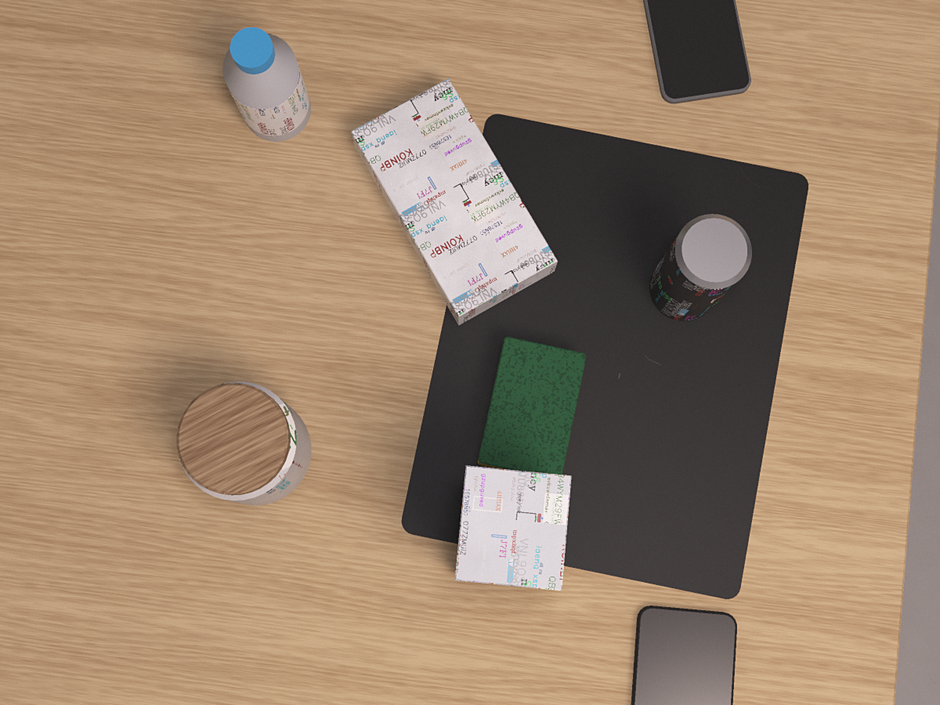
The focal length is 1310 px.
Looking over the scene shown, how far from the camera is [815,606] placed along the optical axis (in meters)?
0.996

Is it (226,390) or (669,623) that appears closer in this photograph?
(226,390)

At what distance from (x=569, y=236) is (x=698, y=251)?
160 millimetres

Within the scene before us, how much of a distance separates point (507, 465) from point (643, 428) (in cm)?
11.6

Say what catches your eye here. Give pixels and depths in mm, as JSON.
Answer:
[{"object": "sponge", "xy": [532, 407], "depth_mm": 983}, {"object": "box", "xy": [513, 528], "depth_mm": 813}]

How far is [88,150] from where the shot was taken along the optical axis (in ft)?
3.434

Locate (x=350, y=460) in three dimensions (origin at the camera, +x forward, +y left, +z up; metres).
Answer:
(1.010, 0.092, -0.083)

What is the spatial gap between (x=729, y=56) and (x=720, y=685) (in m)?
0.491

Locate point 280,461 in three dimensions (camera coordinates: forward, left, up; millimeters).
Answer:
(894, 129, -74)

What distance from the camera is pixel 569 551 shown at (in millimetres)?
1000

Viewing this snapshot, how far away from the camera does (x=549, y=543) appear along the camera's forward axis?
0.811m

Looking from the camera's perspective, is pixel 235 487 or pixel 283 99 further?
pixel 283 99

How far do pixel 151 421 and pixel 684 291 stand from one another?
41.7cm

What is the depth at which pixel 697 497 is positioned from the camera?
1.007 metres

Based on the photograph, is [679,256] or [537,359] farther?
[537,359]

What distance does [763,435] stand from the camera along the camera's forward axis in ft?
3.328

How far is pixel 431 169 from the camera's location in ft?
3.298

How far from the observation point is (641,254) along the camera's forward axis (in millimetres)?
1035
